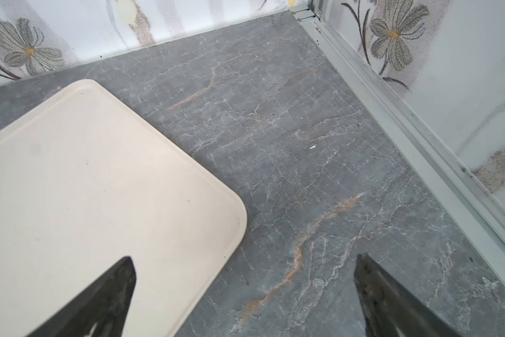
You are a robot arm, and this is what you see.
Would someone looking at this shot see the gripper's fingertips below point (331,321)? no
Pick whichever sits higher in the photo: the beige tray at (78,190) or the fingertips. the beige tray at (78,190)
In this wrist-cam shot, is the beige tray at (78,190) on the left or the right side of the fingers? left
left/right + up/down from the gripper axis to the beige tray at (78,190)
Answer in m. 0.214 m left, 0.087 m down
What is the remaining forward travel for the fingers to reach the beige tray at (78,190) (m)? 0.166 m
